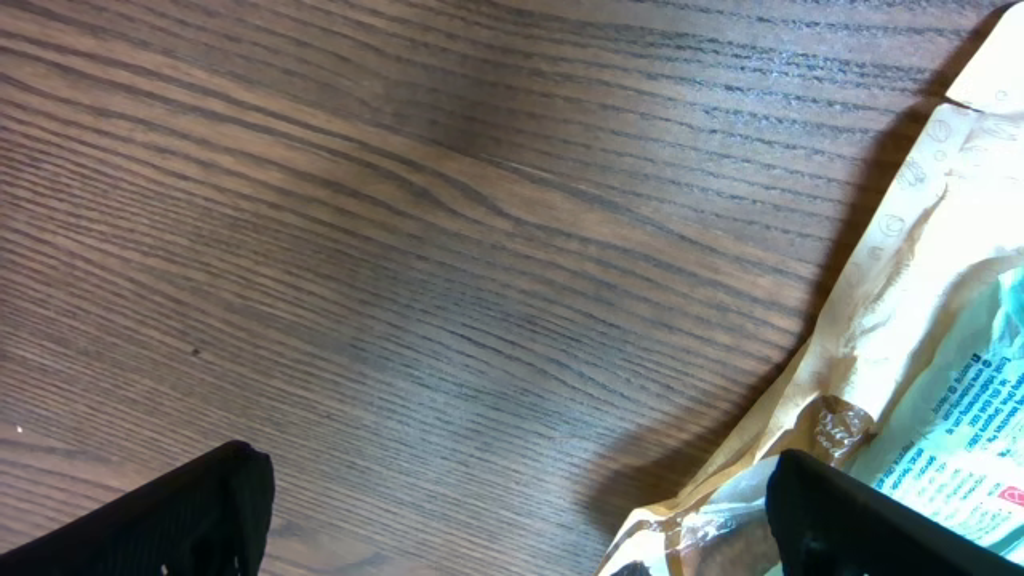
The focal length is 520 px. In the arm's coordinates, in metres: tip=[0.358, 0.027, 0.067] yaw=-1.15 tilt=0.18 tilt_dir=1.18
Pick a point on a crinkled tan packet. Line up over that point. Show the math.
Crinkled tan packet: pixel (944, 234)
Going straight down, the gripper lands at: (541, 322)
Gap right in the picture ≈ 0.107 m
Gap up in the picture ≈ 0.033 m
Picture right, in the arm's axes = (cos(yaw), sin(yaw)) = (cos(-1.15), sin(-1.15)) = (0.408, -0.913)
Picture up, in the arm's axes = (-sin(yaw), cos(yaw)) = (0.913, 0.408)
Move = gap right × picture right + gap up × picture up = 0.107 × (0.408, -0.913) + 0.033 × (0.913, 0.408) = (0.074, -0.084) m
Goal = tip + move = (0.358, 0.027) + (0.074, -0.084) = (0.432, -0.057) m
Length of the move = √(0.074² + (-0.084)²) = 0.112 m
Lined up already (within 0.02 m)? 0.112 ≥ 0.02, so no
